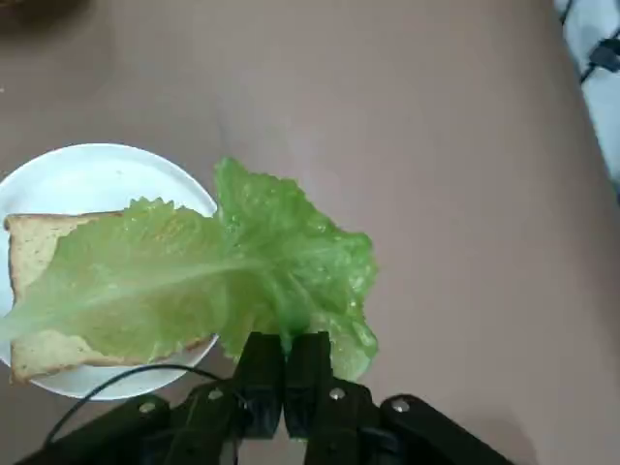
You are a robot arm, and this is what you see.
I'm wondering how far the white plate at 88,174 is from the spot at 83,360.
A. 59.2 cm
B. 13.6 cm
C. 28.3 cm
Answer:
B
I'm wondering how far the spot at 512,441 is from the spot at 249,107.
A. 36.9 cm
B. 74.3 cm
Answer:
A
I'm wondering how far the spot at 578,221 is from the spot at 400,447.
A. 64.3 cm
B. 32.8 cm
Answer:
B
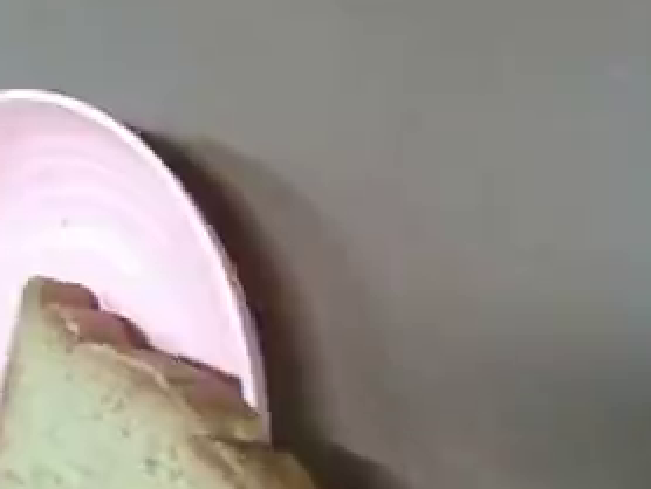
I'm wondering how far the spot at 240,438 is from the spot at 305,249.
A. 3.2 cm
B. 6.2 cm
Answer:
B
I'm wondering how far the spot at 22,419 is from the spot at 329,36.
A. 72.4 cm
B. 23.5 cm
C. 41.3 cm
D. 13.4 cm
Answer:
D
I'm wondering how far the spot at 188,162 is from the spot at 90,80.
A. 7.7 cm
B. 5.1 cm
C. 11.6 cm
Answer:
B
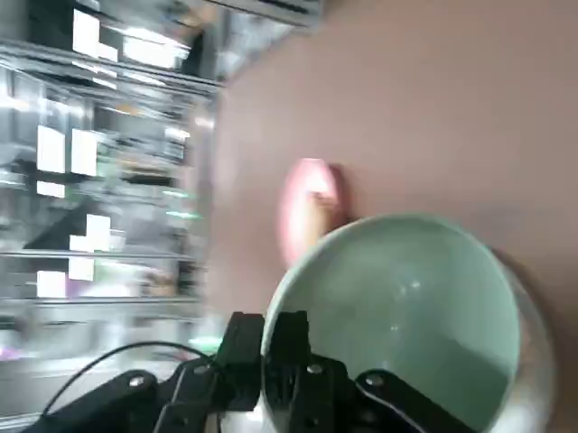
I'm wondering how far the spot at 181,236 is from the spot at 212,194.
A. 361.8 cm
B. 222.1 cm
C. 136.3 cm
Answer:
B
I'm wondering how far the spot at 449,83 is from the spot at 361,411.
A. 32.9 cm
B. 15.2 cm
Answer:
A
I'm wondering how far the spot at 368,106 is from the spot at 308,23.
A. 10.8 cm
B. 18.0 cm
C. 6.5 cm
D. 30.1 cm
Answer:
D
